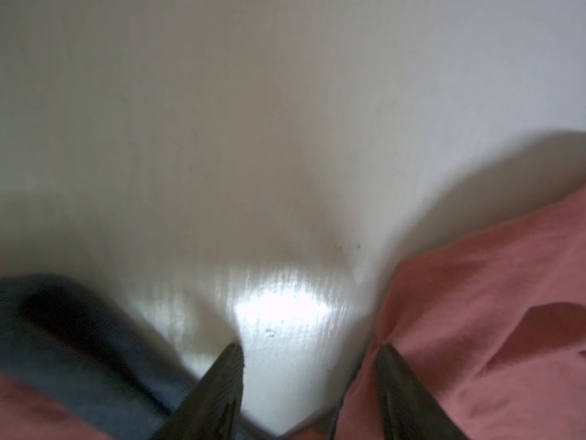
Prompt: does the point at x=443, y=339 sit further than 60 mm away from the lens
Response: yes

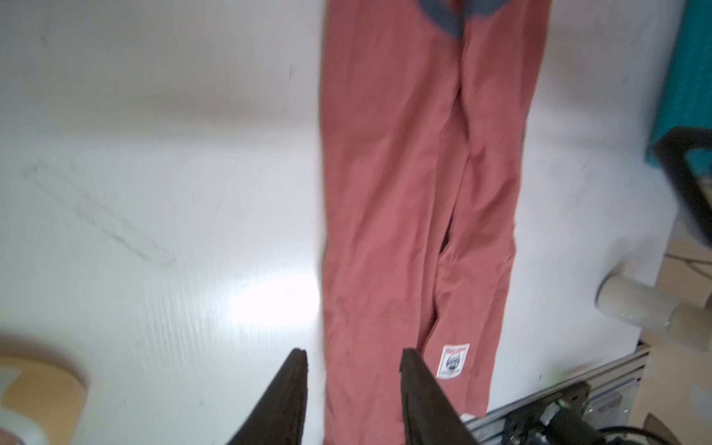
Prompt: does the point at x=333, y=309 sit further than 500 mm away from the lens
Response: no

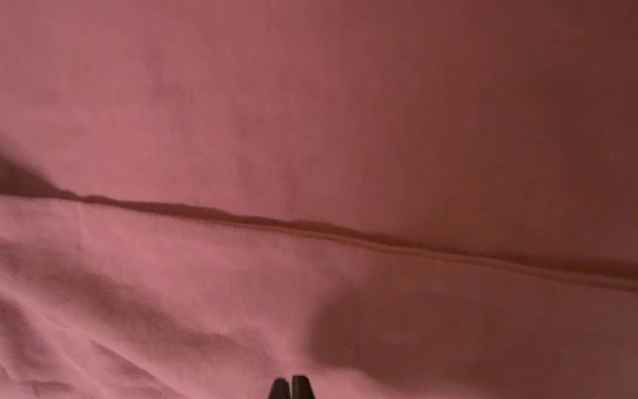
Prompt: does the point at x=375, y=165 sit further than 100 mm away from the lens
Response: no

